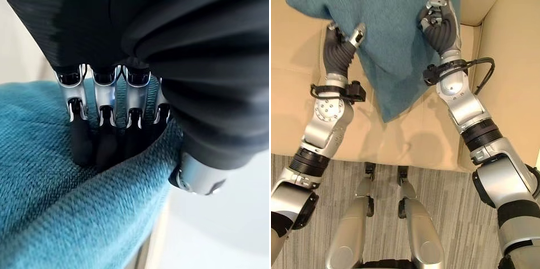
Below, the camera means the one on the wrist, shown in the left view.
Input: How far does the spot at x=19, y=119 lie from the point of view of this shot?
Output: About 12.5 centimetres
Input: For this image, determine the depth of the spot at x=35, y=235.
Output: About 6.7 centimetres
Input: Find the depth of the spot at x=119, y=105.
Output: About 13.4 centimetres
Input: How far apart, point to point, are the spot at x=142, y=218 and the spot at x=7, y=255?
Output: About 5.6 centimetres
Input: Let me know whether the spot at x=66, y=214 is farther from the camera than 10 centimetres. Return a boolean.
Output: False
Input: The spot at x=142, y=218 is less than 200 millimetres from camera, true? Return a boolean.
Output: True
